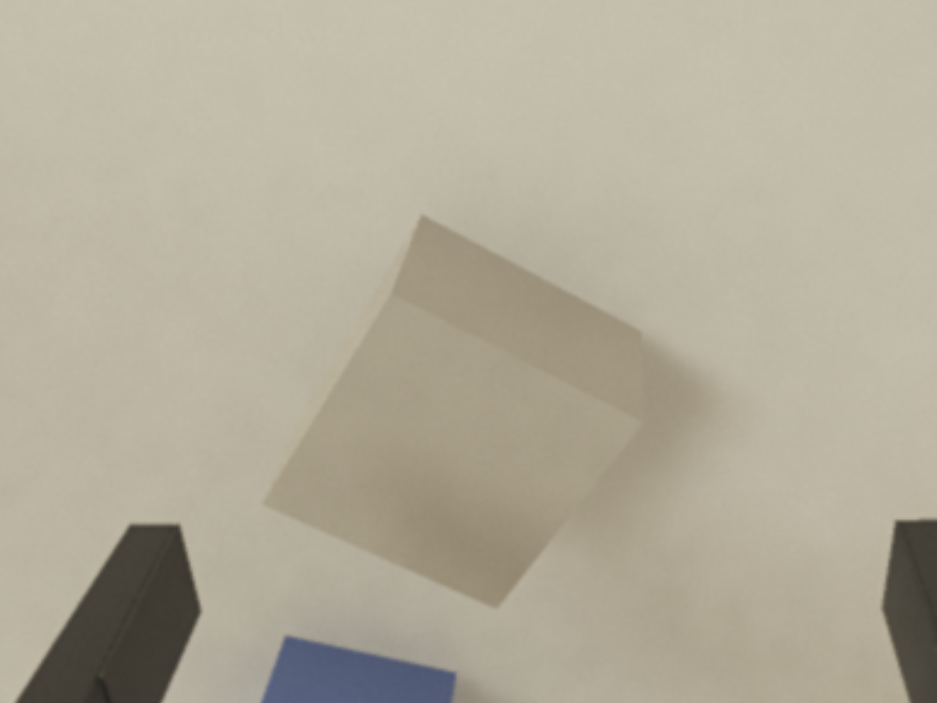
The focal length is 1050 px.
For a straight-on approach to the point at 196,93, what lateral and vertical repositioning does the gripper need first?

left by 6.4 cm, then up by 4.3 cm

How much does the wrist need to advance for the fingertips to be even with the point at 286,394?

6.8 cm

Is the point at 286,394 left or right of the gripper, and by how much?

left by 5.7 cm

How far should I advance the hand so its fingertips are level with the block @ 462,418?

3.9 cm

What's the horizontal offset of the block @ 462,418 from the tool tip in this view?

left by 1.6 cm

